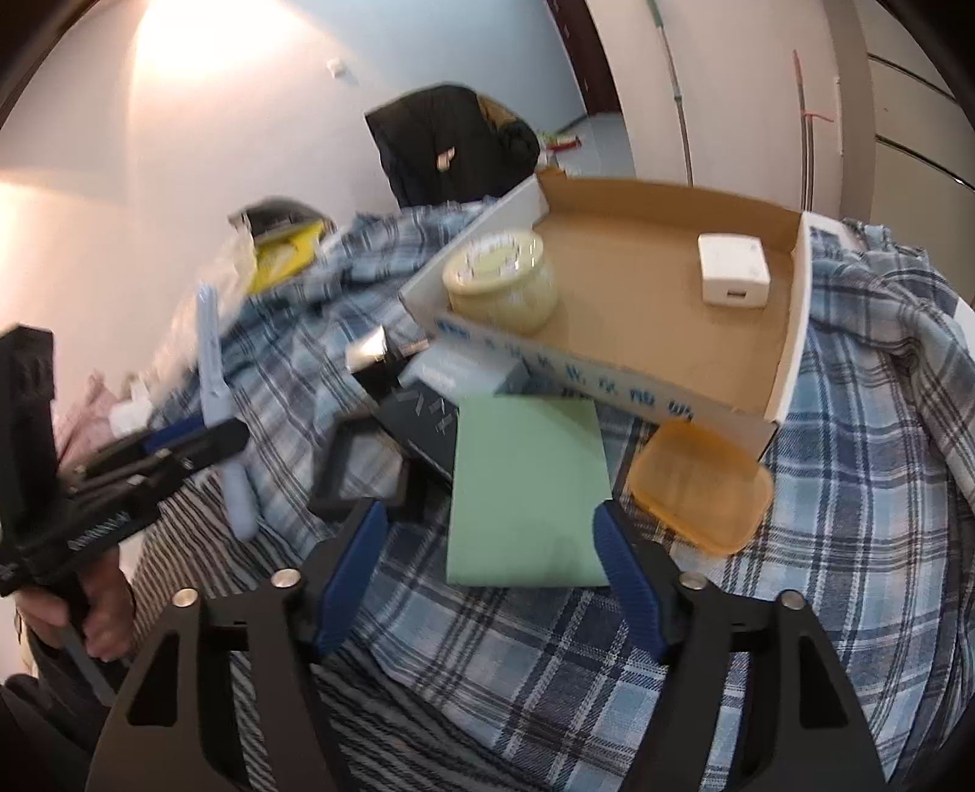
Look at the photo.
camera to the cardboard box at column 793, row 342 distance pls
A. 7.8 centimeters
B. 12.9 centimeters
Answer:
B
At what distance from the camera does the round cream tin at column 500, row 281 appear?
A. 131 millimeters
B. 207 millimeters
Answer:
B
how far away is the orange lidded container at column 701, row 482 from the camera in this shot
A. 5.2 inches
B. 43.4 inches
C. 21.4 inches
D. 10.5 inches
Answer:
A
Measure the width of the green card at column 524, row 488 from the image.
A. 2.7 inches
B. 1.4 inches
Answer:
A
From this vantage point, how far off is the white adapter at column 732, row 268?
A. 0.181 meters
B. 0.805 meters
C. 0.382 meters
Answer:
A
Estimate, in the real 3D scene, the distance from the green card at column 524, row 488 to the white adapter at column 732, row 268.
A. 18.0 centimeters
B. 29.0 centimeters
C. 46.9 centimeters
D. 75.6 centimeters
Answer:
A
